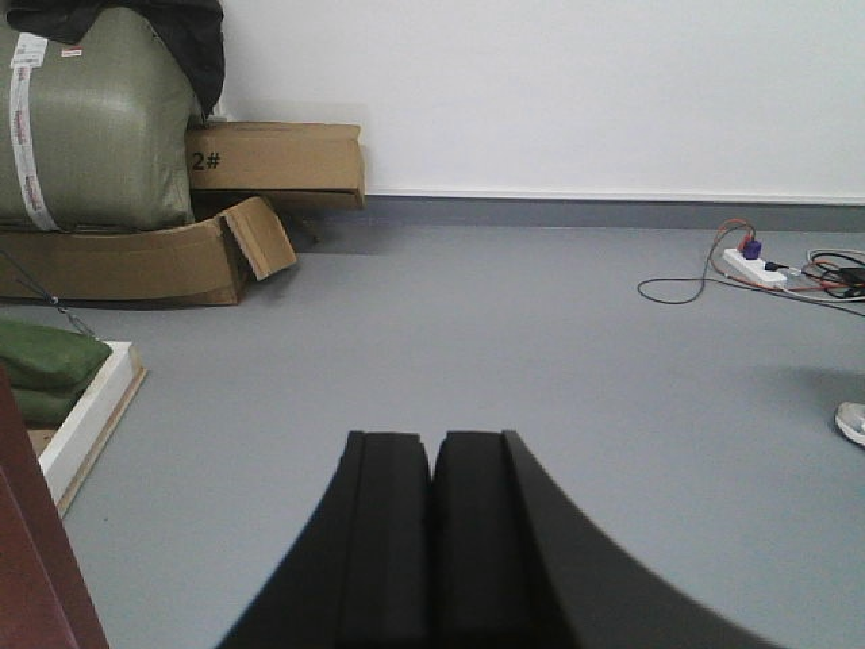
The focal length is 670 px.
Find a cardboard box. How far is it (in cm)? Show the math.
Pixel: (302, 165)
Opposite edges: (275, 123), (275, 207)
Apparent size = 207 - 123 = 84 px
True size: about 26.1 cm
Depth = focal length * true size / apparent size = 670 * 26.1 / 84 = 208.2 cm
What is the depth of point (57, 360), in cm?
137.4
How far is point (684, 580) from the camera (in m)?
1.152
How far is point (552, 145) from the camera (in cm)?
221.5
